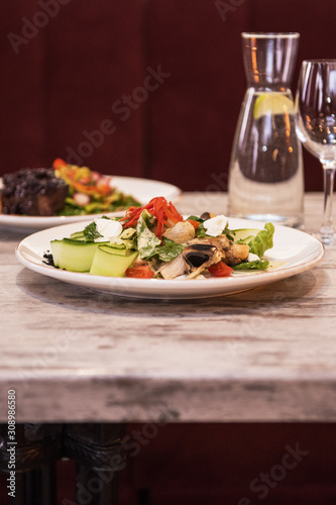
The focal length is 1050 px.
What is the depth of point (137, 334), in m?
0.88
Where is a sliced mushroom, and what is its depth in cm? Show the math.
Position in the image: (200, 258)
Edges: (186, 265), (218, 249)
Span in the image = √((218 − 186)² + (265 − 249)²) = 36 px
Physical span ≈ 3.3 cm
Depth = focal length × physical span / span in the image = 1050 × 3.3 / 36 = 96.2 cm
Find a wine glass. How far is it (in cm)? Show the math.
Position in the image: (320, 128)
Edges: (314, 60), (328, 243)
Span in the image = √((328 − 314)² + (243 − 60)²) = 184 px
Physical span ≈ 20.0 cm
Depth = focal length × physical span / span in the image = 1050 × 20.0 / 184 = 114.1 cm
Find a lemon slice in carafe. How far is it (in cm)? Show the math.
Position in the image: (272, 104)
Edges: (253, 108), (293, 102)
Span in the image = √((293 − 253)² + (108 − 102)²) = 40 px
Physical span ≈ 4.8 cm
Depth = focal length × physical span / span in the image = 1050 × 4.8 / 40 = 126.0 cm
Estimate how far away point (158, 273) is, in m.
0.98
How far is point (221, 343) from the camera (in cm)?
86.0
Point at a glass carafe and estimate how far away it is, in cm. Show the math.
Position in the image: (266, 136)
Edges: (266, 219), (268, 33)
Span in the image = √((268 − 266)² + (219 − 33)²) = 186 px
Physical span ≈ 22.6 cm
Depth = focal length × physical span / span in the image = 1050 × 22.6 / 186 = 127.6 cm
